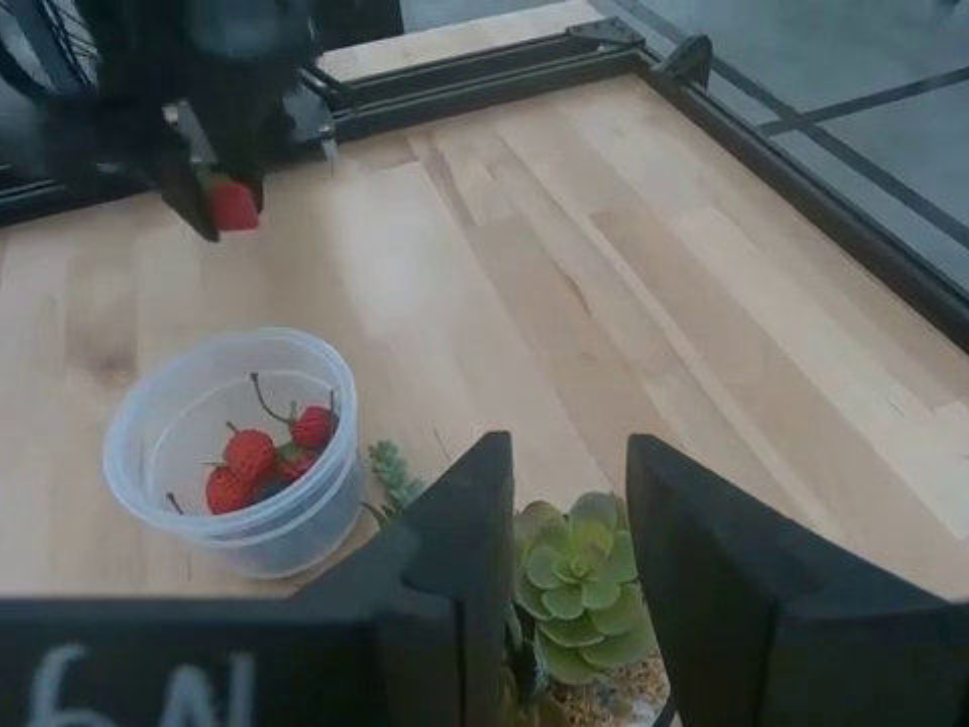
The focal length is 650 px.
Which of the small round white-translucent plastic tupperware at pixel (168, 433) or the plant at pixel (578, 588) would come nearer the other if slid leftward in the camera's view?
The plant.
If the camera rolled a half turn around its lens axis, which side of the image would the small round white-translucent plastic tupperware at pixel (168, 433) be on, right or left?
Right.
